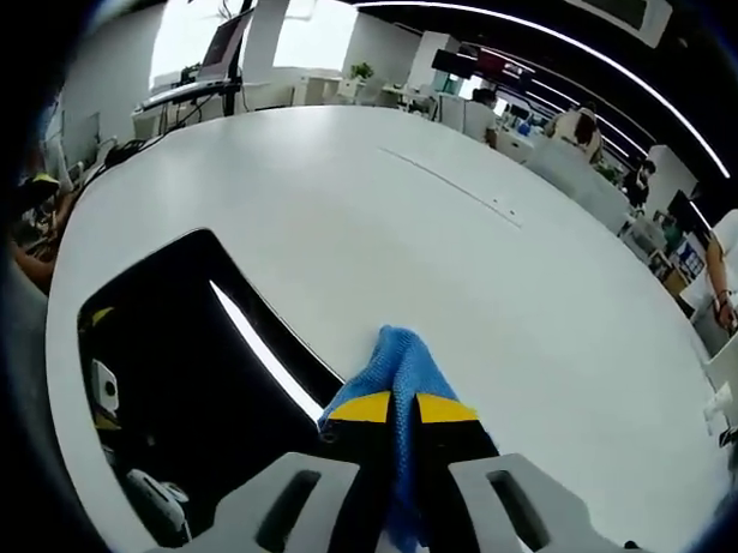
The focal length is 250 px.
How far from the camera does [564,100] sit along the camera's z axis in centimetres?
321.8

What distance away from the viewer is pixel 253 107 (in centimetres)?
348.8

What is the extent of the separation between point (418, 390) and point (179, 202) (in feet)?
0.986

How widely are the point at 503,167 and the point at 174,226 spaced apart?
30.29 inches

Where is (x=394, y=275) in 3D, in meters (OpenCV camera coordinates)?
(0.020, -0.001, 0.200)

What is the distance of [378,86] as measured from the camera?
2.807 m

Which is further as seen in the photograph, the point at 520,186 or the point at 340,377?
the point at 520,186

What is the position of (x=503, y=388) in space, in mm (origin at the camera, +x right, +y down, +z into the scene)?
(90, 76, 142)

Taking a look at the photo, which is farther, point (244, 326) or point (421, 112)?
point (421, 112)

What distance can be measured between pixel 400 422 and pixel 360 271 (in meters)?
0.126

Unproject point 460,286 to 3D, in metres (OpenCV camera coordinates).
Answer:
(0.078, 0.008, 0.207)

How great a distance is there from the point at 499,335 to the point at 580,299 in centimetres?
17.9

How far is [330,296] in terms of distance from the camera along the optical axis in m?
0.173

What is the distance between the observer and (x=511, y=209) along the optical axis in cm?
37.7

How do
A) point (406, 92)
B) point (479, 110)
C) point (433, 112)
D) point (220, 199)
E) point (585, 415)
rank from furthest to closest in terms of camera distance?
point (433, 112) > point (406, 92) > point (479, 110) > point (220, 199) > point (585, 415)

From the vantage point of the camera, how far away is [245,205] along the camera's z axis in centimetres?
23.2

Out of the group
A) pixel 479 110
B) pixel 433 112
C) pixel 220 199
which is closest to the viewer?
pixel 220 199

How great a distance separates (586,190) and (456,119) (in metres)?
1.465

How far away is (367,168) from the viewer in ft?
1.162

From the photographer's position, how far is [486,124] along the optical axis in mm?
1806

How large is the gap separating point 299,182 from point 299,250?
127 mm

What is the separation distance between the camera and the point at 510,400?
0.136m

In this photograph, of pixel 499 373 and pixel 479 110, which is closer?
pixel 499 373
